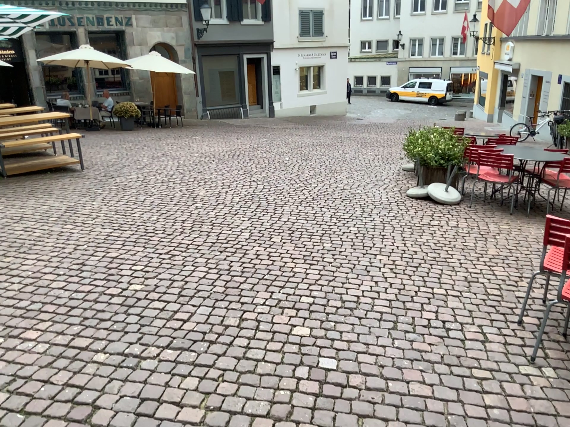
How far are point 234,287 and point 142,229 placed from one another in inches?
72.9

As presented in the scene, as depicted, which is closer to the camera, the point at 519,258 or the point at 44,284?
the point at 44,284

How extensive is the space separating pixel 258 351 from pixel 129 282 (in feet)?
4.54

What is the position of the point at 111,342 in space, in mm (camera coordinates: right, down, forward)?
(-980, 748, 2740)

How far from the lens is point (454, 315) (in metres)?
3.17

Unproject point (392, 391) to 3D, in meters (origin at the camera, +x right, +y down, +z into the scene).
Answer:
(0.55, 0.88, 2.34)

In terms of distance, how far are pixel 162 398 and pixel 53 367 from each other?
2.25 feet

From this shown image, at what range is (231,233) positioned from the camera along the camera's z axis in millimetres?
4953

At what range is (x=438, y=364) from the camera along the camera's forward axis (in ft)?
8.46

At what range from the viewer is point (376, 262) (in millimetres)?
4176

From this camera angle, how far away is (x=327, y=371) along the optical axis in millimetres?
2504

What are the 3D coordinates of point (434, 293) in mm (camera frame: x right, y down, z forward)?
(1154, 599, 3535)

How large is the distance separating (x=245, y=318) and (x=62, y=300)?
4.25ft

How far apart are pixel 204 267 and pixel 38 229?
2.14 m

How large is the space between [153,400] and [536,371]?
2.00m

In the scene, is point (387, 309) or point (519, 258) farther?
point (519, 258)

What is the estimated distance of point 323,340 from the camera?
9.27 ft

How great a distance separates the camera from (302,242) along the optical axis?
472cm

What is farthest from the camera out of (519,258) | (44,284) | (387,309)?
(519,258)

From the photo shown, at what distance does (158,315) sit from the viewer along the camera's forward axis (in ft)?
10.1

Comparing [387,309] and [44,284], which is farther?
[44,284]

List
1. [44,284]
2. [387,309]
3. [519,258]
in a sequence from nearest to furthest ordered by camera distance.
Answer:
[387,309] < [44,284] < [519,258]

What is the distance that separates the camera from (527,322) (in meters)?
3.11
